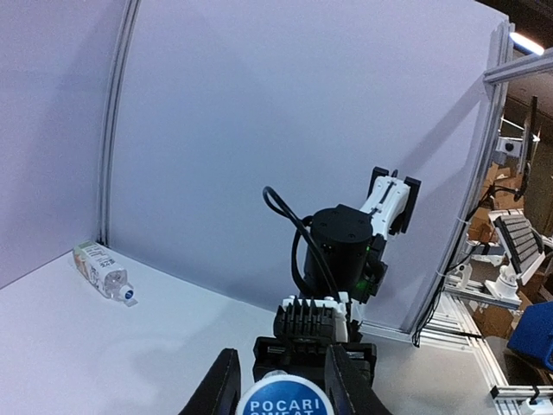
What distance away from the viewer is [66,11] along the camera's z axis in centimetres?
47.9

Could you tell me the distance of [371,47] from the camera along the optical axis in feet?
1.935

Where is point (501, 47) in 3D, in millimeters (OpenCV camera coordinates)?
(569, -383, 505)

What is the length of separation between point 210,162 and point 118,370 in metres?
0.523

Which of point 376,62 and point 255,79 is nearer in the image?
point 376,62

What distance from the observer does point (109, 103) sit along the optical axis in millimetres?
735

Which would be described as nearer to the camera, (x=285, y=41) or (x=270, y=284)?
(x=285, y=41)

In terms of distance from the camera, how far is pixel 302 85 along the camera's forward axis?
64.4cm

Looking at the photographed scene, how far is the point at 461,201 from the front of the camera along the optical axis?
62.7 cm

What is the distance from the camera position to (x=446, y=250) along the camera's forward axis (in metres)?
0.655

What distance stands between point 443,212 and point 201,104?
65.7 cm

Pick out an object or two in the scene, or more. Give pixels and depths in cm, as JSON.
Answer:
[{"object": "white-and-blue cap", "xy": [285, 400], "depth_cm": 8.3}]

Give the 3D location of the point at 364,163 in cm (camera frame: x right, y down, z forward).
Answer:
(21.6, -9.0, 65.9)

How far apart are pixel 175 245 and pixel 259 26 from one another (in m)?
0.628

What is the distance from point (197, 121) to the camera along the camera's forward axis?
0.714 meters

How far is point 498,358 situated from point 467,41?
1303mm

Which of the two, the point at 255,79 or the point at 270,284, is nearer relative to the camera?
the point at 255,79

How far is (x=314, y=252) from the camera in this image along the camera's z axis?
0.255 metres
